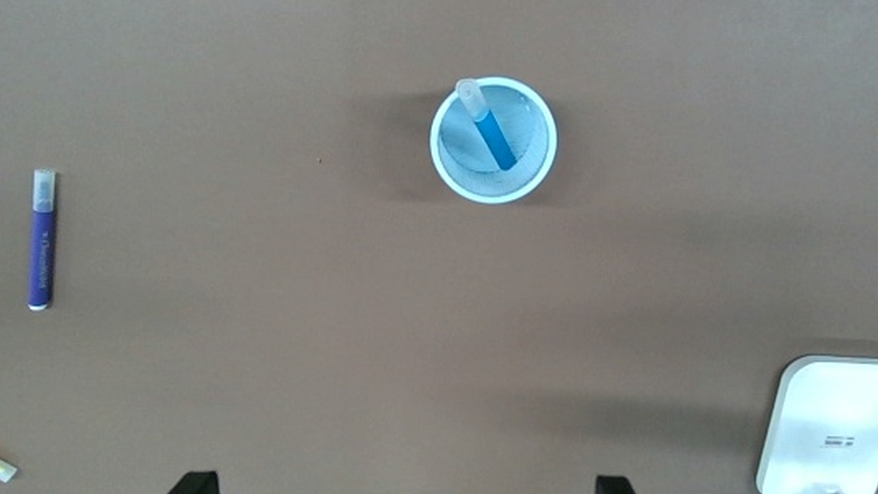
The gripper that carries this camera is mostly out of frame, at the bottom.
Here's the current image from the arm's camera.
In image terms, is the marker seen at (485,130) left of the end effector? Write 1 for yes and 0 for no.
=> 0
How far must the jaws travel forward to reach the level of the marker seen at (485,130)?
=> 0.327 meters.
